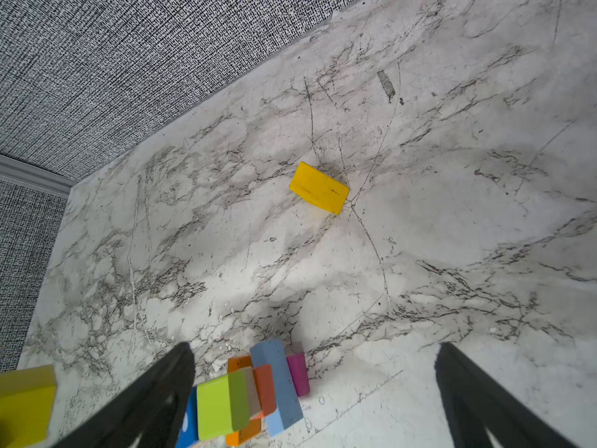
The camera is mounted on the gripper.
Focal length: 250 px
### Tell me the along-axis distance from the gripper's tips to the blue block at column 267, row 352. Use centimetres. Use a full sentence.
The gripper's remaining advance to be level with the blue block at column 267, row 352 is 7.8 cm.

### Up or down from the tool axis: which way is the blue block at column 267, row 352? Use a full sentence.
In the end effector's frame, pointing straight at the blue block at column 267, row 352 requires the gripper to move down.

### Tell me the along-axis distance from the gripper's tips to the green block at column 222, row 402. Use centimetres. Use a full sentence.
The gripper's remaining advance to be level with the green block at column 222, row 402 is 3.0 cm.

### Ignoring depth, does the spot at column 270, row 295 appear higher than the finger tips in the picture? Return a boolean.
True.

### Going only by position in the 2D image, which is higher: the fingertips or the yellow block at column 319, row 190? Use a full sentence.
The yellow block at column 319, row 190 is higher in the 2D image.

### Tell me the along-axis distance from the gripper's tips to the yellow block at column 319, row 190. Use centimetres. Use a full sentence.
The gripper's remaining advance to be level with the yellow block at column 319, row 190 is 17.5 cm.

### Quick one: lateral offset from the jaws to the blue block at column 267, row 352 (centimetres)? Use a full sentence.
I need to move sideways to line up with the blue block at column 267, row 352, and the move is 3.8 cm left.

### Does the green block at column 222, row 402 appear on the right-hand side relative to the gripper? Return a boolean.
False

